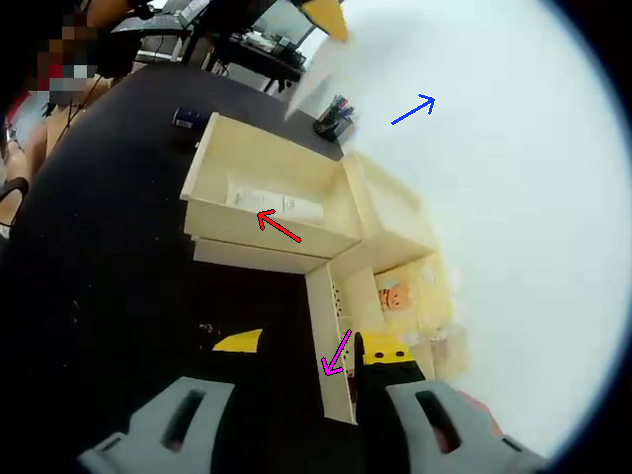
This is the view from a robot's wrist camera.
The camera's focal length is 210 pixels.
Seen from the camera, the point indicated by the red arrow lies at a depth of 16.4 centimetres.
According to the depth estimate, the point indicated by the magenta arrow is 22.3 centimetres from the camera.
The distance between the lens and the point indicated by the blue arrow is 37.9 centimetres.
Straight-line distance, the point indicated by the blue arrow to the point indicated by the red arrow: 52.4 centimetres.
